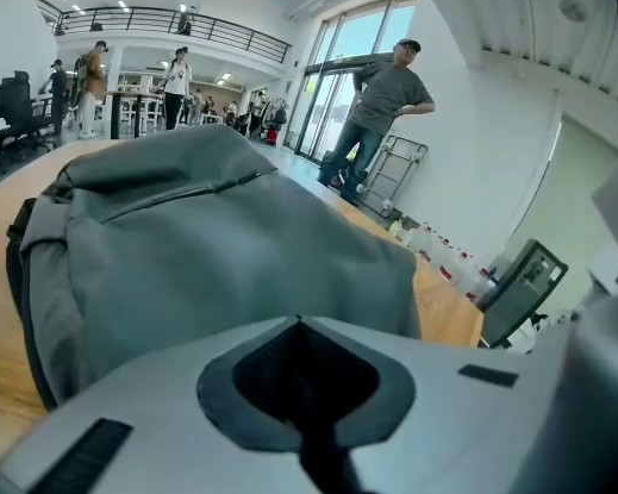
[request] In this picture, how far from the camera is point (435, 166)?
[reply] It's 1950 millimetres away.
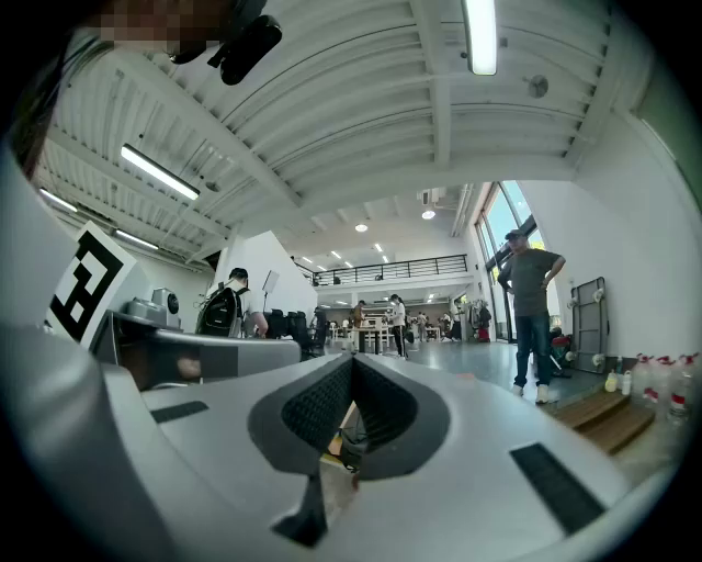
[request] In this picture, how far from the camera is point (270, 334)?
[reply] It's 3293 millimetres away.
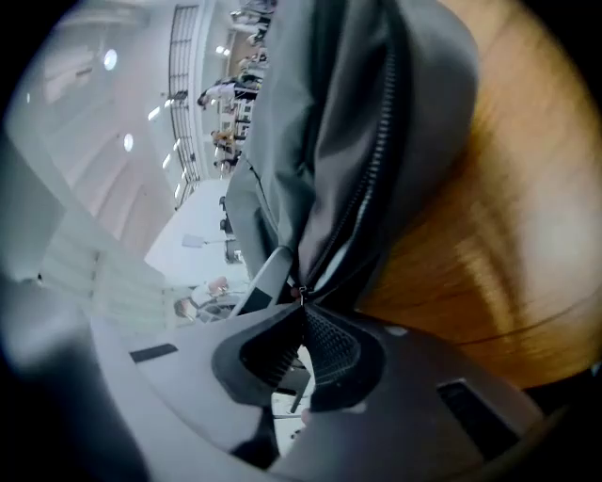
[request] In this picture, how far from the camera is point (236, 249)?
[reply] It's 3149 millimetres away.
